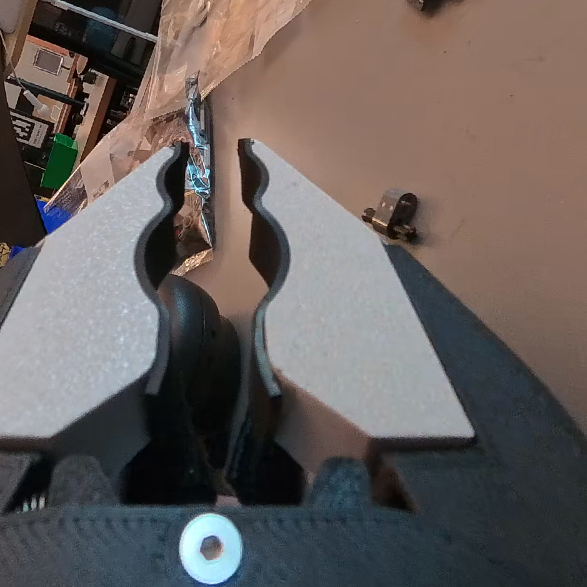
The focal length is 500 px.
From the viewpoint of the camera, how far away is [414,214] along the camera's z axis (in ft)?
0.533

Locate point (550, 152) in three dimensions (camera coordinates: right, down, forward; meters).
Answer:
(0.060, -0.037, 0.128)

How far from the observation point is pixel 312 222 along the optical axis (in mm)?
101

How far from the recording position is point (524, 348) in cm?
12.7

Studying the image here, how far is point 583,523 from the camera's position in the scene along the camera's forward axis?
6.6 centimetres

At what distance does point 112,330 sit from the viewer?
7.6 cm

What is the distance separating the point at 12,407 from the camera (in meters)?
0.065

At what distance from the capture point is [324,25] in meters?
0.236

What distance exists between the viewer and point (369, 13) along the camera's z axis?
0.205 m

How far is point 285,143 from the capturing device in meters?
0.246
